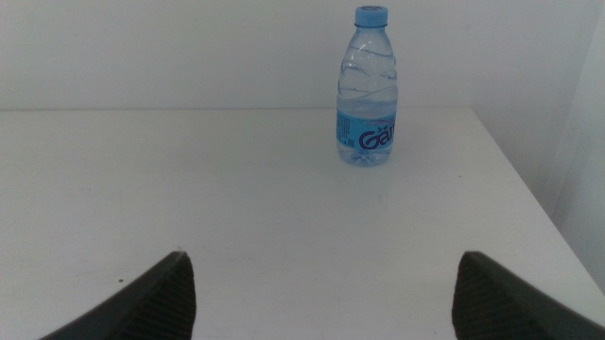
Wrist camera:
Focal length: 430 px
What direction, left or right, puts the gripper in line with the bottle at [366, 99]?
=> right
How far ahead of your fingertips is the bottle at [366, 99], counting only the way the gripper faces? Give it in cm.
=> 33.9
